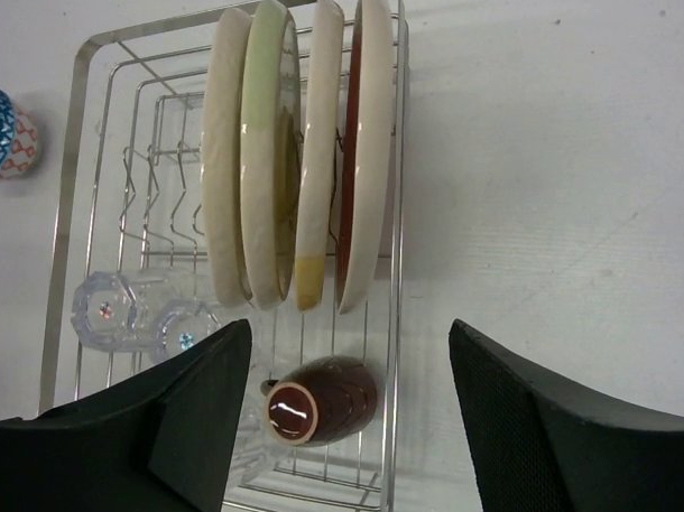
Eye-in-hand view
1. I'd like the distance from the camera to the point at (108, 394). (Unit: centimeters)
Depth: 8.4 centimeters.
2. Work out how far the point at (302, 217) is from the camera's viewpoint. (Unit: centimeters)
The point at (302, 217) sits about 21.5 centimeters away.
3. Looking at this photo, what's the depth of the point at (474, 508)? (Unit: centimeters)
It's roughly 34.5 centimeters from the lens.
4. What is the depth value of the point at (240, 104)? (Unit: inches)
Looks like 8.9 inches.
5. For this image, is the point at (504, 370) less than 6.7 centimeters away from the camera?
no
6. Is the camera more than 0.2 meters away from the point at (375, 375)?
yes
